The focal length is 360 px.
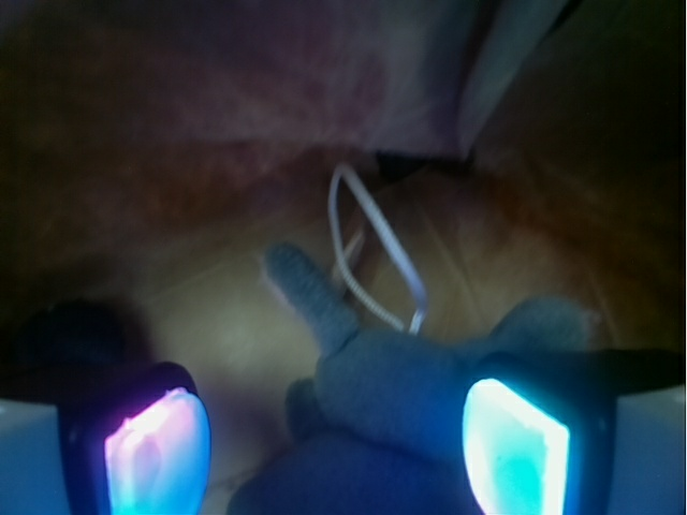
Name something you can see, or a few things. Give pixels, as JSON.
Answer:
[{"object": "gray animal", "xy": [413, 370]}]

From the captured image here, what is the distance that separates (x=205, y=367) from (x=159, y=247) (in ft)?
0.134

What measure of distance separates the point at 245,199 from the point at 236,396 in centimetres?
6.2

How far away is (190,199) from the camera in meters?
0.111

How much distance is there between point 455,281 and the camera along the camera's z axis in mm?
115

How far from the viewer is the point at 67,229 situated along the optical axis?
0.100m

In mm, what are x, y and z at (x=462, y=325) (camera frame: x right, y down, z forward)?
(43, 20, 112)

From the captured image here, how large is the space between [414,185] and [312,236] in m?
0.039

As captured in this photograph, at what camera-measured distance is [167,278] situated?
111 mm

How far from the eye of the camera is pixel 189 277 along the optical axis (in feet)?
0.365

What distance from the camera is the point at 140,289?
4.30 inches

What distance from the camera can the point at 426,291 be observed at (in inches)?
4.48

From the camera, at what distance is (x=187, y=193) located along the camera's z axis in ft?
0.362

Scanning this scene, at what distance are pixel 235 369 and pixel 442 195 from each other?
88 millimetres

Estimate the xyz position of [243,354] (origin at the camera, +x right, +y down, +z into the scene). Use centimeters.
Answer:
(-2.5, 2.8, 10.7)
